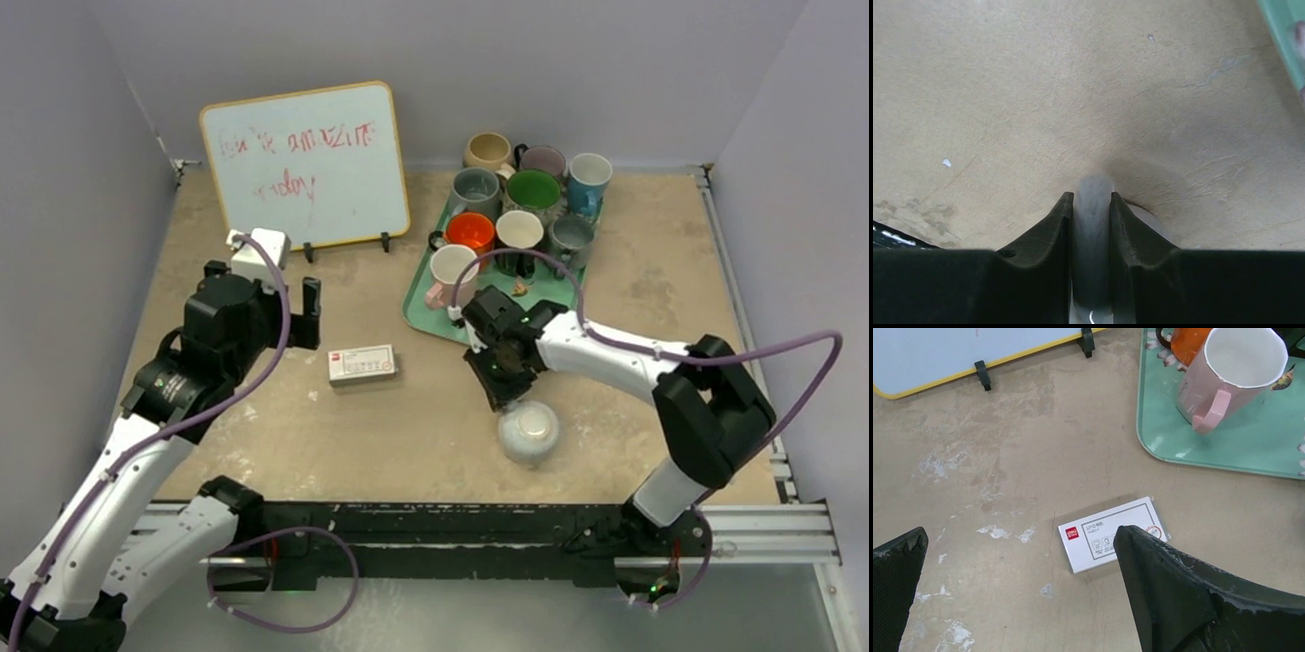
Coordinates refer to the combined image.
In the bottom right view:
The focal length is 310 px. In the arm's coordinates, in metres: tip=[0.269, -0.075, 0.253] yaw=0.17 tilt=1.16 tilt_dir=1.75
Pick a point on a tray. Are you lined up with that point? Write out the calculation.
Tray: at (1254, 440)
Spot straight below the gripper: (1043, 565)
Offset right in the picture ≈ 0.278 m
Offset up in the picture ≈ 0.155 m
Picture right, in the arm's axes = (cos(yaw), sin(yaw)) = (cos(0.17), sin(0.17)) = (0.986, 0.169)
Picture up, in the arm's axes = (-sin(yaw), cos(yaw)) = (-0.169, 0.986)
Move = offset right · picture right + offset up · picture up = 0.278 · (0.986, 0.169) + 0.155 · (-0.169, 0.986) = (0.248, 0.200) m
New position = tip + move = (0.269, -0.075) + (0.248, 0.200) = (0.517, 0.125) m
Length of the move = √(0.248² + 0.200²) = 0.319 m
Lined up (within 0.02 m)? 0.319 ≥ 0.02, so no
